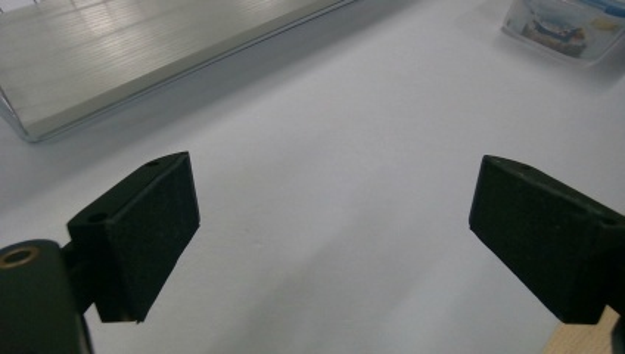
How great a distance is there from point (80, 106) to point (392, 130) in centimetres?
20.3

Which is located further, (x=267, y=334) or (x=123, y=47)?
(x=123, y=47)

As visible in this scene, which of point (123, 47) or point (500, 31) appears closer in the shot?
point (123, 47)

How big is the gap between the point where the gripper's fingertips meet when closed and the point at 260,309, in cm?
7.5

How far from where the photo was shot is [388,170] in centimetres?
19.7

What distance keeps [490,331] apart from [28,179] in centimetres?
25.6

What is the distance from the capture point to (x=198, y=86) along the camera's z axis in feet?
0.776

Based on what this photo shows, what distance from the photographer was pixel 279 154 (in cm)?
20.1

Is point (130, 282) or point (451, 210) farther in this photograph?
point (451, 210)

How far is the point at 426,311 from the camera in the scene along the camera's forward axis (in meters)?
0.148

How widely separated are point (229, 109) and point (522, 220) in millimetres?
190

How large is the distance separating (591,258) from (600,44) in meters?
0.297

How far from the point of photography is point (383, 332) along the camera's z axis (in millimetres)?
142

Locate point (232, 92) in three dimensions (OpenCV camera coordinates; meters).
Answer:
(-0.059, -0.062, 0.234)

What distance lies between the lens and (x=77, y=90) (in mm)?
208

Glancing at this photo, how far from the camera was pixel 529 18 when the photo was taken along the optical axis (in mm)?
285

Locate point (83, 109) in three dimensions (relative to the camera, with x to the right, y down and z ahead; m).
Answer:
(-0.147, -0.043, 0.203)

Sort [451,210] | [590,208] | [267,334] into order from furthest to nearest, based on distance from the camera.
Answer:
[451,210] > [267,334] > [590,208]

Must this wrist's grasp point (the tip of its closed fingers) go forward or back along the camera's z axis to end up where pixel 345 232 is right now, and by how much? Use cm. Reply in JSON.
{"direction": "forward", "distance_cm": 5.9}

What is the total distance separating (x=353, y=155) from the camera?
203mm

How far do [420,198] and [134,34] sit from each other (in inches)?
9.65

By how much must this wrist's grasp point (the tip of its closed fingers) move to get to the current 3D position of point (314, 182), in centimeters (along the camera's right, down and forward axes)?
(-0.9, 0.1, 7.8)

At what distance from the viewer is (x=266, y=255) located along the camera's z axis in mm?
161

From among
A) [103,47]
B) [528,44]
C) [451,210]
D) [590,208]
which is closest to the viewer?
[590,208]

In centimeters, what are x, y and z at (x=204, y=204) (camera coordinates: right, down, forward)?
(-6.0, 1.5, 17.7)

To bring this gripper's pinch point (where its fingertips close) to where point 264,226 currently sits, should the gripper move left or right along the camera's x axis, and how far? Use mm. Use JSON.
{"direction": "left", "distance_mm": 36}

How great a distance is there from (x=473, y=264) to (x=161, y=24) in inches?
11.13
